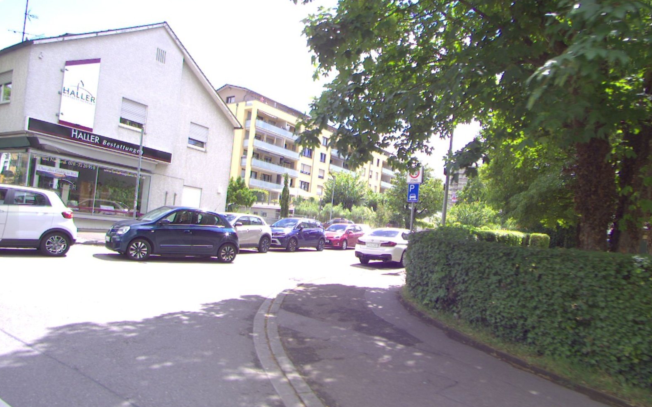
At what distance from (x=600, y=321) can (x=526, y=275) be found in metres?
0.98

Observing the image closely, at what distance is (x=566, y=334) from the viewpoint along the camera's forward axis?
14.7 feet

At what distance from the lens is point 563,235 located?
25.4m

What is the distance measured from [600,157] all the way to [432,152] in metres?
4.11

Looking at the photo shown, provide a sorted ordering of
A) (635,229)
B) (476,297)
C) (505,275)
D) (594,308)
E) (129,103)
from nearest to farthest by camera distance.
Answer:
1. (594,308)
2. (505,275)
3. (476,297)
4. (635,229)
5. (129,103)

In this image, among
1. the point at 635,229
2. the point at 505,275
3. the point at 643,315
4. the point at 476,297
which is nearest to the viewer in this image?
the point at 643,315

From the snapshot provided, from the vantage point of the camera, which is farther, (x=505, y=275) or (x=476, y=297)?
(x=476, y=297)

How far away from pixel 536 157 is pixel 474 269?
7005 millimetres

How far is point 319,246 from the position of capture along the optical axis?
20982mm

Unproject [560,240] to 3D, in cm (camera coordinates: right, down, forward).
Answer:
(1494, 229, 2564)

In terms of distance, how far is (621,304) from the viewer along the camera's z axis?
4.09 metres

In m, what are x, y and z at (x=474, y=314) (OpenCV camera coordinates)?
(2.16, 1.56, 5.82)

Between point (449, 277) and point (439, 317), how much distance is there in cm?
64

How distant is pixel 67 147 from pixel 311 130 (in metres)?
14.0

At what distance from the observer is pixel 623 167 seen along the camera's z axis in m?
7.29

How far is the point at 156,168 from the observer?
66.4ft

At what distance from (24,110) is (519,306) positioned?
57.8 feet

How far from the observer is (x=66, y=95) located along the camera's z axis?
16.6m

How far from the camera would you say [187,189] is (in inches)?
860

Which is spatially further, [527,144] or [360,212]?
[360,212]

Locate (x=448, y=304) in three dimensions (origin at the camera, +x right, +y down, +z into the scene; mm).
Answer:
(2017, 1600, 6602)

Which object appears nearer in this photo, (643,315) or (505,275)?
(643,315)

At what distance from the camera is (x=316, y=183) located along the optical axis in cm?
7092
